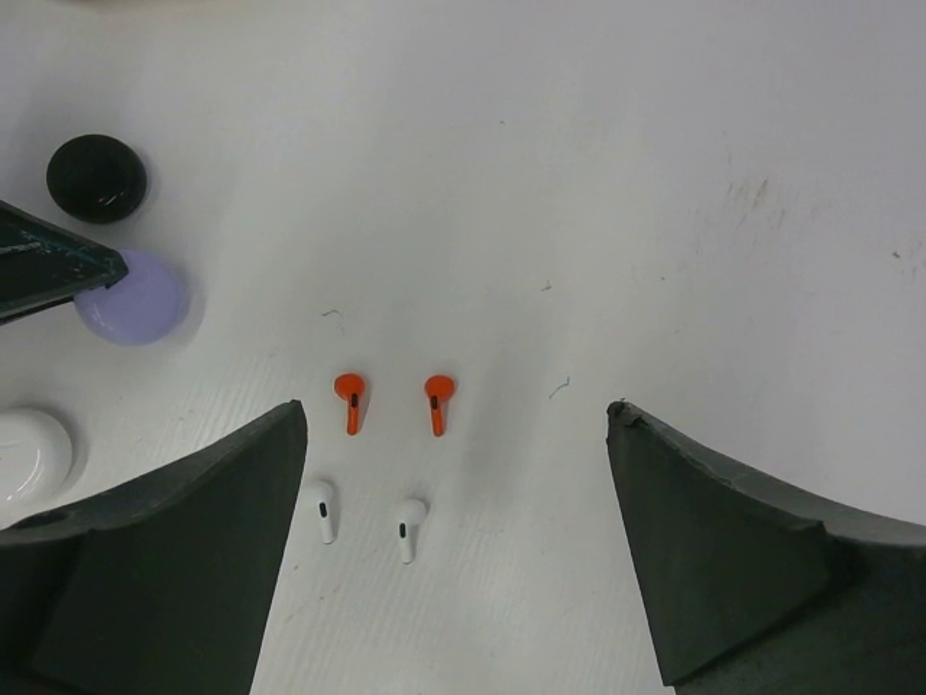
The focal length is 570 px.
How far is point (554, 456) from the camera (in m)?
0.314
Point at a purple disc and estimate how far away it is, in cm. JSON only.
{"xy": [133, 312], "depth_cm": 27.9}
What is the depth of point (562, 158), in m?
0.344
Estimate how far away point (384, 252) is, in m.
0.325
